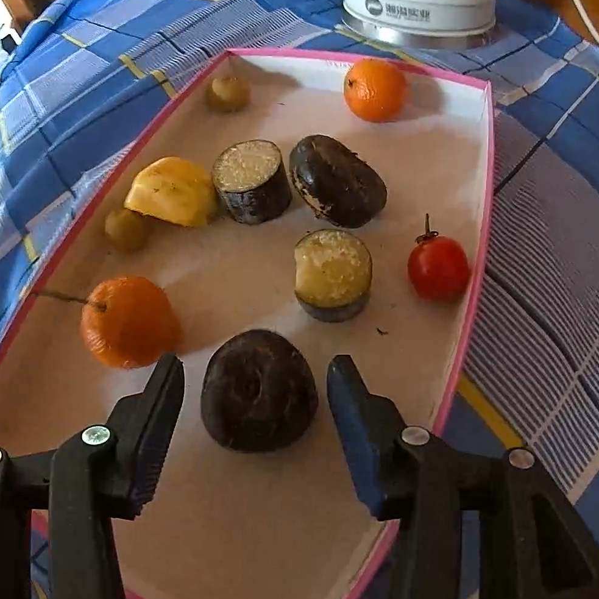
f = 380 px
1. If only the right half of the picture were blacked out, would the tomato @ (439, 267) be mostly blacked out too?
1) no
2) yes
2
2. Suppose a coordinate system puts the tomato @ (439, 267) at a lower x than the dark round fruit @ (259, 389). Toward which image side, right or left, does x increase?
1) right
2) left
2
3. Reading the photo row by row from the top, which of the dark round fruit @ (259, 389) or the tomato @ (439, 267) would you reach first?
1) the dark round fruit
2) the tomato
2
